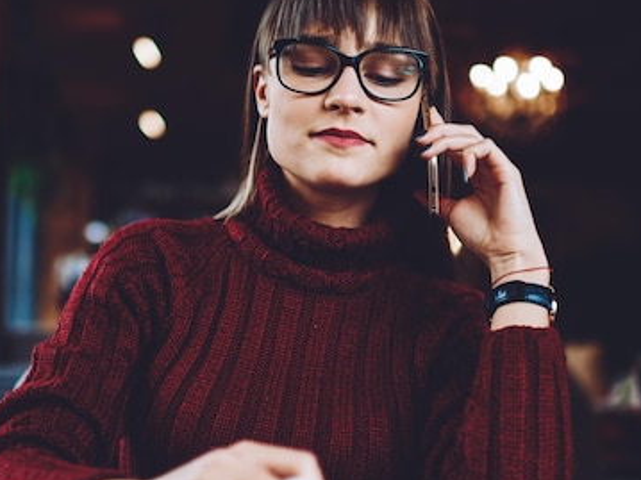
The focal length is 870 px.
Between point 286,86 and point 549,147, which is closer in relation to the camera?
point 286,86

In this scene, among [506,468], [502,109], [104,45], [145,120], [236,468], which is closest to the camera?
[236,468]

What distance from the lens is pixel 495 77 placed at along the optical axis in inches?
239

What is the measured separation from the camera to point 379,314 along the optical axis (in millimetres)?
1284

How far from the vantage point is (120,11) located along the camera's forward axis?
7347mm

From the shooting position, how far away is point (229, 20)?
7.15m

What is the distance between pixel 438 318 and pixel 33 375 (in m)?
0.59

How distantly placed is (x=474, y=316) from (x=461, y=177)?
0.73ft

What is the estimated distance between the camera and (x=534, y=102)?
240 inches

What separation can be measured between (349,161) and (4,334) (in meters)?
5.61

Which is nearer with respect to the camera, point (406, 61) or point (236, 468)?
point (236, 468)

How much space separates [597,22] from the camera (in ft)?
25.5

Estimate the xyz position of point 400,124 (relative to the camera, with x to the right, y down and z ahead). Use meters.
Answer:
(0.11, -0.16, 1.22)

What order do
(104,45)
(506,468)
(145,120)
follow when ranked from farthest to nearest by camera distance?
1. (145,120)
2. (104,45)
3. (506,468)

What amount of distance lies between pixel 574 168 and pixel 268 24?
12.5 meters

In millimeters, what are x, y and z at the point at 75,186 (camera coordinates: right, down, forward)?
(-3939, -862, 13832)

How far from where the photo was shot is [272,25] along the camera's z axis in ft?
4.32

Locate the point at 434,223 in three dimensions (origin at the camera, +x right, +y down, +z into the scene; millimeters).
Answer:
(180, -25, 1381)

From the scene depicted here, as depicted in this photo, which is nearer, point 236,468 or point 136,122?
point 236,468

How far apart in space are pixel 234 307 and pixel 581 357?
16.6 ft

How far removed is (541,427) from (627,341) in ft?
34.6

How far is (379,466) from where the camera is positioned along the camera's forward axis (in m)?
1.15

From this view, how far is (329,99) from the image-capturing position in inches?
45.7
